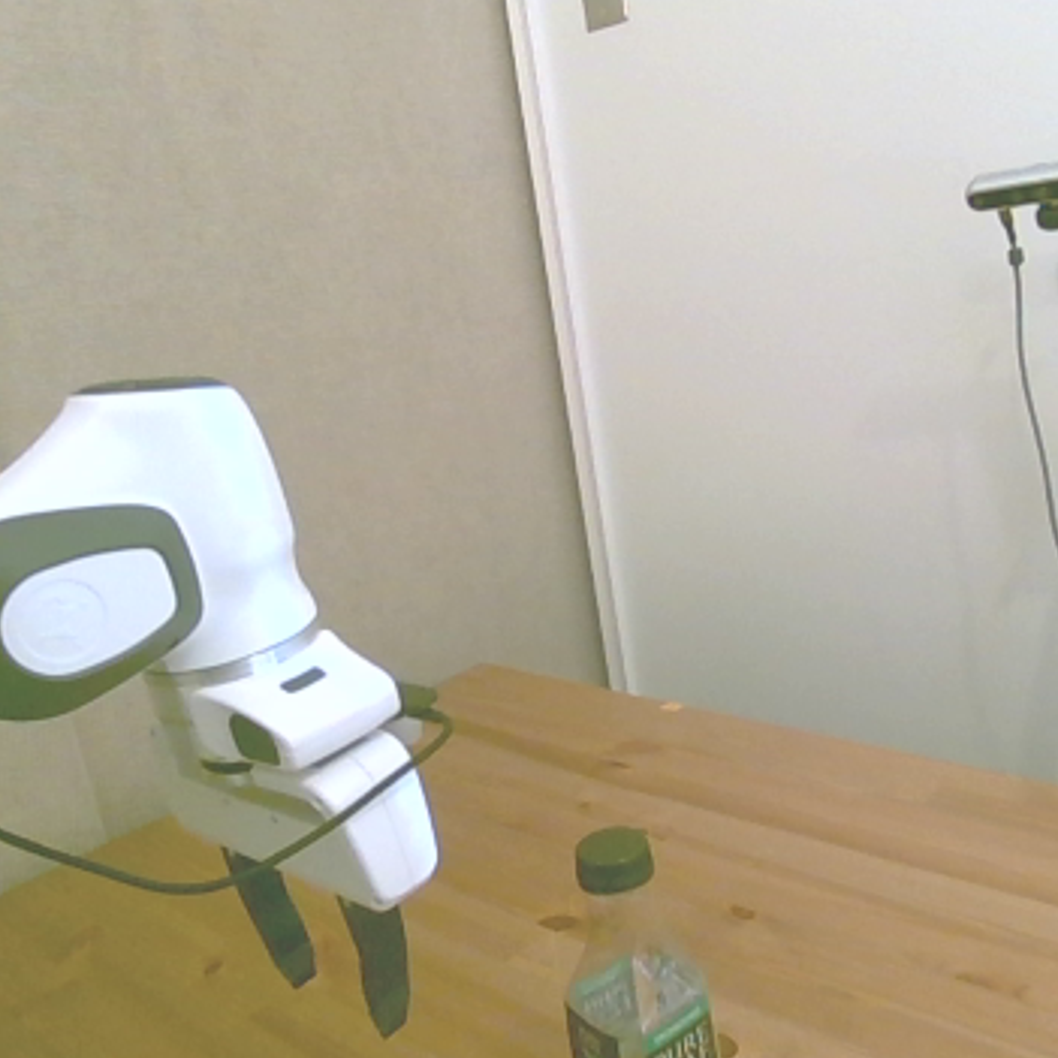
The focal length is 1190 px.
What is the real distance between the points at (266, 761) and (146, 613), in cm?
9.1
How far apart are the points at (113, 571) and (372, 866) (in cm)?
17.5
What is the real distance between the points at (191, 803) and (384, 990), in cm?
15.1
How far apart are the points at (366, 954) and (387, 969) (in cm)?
2.1
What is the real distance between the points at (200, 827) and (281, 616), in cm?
16.8
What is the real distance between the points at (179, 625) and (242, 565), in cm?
4.6
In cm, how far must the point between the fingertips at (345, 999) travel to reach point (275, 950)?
4.9
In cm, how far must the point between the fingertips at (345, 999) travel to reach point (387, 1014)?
5.1
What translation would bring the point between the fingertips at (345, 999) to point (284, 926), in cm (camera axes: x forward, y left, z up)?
1.5, 3.8, 3.5
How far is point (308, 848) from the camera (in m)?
0.581
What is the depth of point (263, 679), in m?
0.562
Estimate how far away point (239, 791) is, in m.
0.614
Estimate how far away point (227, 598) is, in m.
0.550
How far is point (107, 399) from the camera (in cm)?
52.7
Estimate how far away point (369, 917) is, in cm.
59.3
